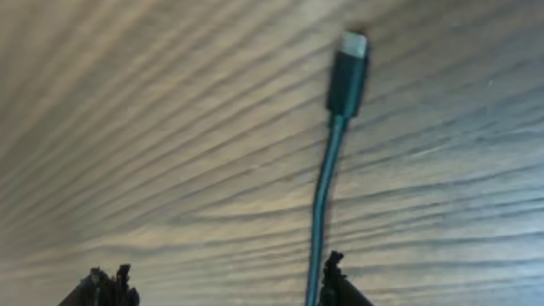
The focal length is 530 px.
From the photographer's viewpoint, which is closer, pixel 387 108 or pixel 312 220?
pixel 387 108

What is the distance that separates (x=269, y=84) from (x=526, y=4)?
8.7cm

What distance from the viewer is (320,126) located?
19.7cm

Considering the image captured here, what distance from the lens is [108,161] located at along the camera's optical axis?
25.7 cm

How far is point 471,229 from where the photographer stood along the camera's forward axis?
0.19 m

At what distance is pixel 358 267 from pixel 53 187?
0.560 ft

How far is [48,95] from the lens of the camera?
25.5 centimetres

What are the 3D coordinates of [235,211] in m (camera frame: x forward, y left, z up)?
(0.235, 0.017, -0.025)

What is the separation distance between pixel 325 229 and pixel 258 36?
82 millimetres

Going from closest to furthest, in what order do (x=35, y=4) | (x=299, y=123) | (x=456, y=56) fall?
(x=456, y=56), (x=299, y=123), (x=35, y=4)

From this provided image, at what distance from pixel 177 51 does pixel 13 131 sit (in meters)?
0.13

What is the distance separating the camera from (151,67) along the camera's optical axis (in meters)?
0.22

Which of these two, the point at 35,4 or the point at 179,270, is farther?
the point at 179,270

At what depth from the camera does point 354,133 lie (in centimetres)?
19.2

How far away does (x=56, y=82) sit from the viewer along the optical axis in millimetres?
247

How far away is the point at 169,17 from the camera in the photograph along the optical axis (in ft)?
0.66

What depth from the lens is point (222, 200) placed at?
0.23 meters

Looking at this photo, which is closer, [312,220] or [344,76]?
[344,76]

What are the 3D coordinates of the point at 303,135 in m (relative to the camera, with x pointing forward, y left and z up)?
(0.201, -0.011, 0.007)

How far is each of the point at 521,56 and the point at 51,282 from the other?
0.970 ft

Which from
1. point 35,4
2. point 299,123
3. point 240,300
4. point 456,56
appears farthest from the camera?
point 240,300

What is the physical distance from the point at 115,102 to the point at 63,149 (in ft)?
0.18

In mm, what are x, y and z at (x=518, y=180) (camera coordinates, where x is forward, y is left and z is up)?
(175, -77, -8)
